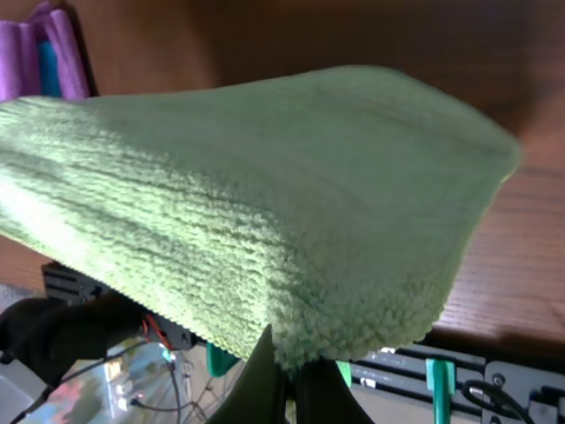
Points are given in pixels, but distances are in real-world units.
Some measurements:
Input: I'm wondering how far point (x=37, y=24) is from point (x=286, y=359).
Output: 0.541 m
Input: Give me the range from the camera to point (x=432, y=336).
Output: 0.331 m
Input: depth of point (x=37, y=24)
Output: 0.453 m
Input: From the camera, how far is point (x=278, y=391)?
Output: 0.063 m
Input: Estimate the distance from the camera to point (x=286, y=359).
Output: 0.074 m
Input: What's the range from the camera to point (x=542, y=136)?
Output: 0.267 m
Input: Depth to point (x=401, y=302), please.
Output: 0.093 m
